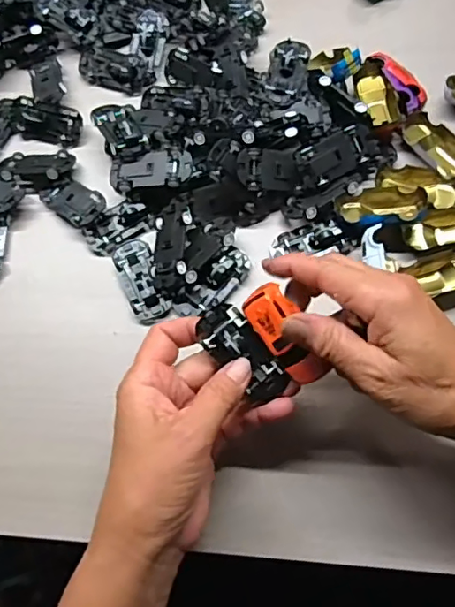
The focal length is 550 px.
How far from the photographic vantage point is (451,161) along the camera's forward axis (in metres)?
0.437

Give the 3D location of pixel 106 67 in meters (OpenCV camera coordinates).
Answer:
(-0.106, -0.208, 0.471)

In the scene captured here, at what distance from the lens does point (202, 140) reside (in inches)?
16.12

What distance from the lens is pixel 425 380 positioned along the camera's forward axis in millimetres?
273

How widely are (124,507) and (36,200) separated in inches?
10.86

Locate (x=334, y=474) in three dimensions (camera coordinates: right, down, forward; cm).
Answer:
(6.9, 11.1, 36.2)

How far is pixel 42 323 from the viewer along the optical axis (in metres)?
0.413

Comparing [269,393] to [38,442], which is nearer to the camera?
[269,393]

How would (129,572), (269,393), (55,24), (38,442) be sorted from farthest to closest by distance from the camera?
1. (55,24)
2. (38,442)
3. (269,393)
4. (129,572)

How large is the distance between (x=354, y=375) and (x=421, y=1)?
399 millimetres

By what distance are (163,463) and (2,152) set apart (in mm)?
320

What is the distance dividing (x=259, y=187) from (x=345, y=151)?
0.075m

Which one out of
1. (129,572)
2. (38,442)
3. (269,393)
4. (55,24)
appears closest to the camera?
(129,572)

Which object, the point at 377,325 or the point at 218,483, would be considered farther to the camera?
the point at 218,483

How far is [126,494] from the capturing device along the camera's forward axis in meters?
0.277

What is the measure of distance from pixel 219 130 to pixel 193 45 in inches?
4.60

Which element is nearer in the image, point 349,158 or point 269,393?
point 269,393

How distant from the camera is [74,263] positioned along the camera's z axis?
1.386 ft

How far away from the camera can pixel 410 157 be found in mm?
441

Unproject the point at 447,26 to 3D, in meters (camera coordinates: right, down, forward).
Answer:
(0.200, -0.251, 0.484)

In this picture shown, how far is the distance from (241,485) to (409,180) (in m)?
0.261

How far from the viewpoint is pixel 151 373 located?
1.038ft

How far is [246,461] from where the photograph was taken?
1.193ft
